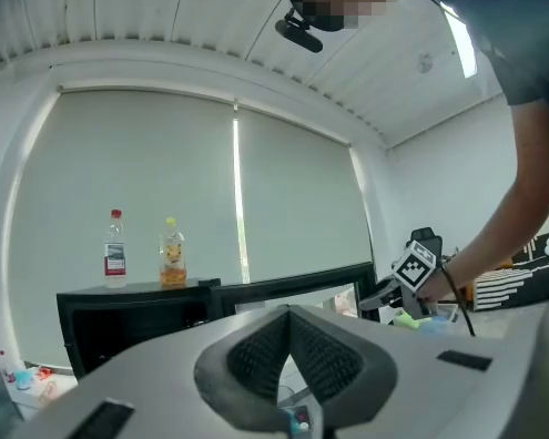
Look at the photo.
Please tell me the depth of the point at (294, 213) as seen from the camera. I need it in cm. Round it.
149 cm.
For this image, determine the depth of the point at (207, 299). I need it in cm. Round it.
35 cm.
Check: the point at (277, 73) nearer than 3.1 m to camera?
Yes.
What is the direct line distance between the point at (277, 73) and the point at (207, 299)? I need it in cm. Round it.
211 cm.
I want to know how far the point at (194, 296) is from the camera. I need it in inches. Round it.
14 in.
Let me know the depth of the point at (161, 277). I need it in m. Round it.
0.42 m.
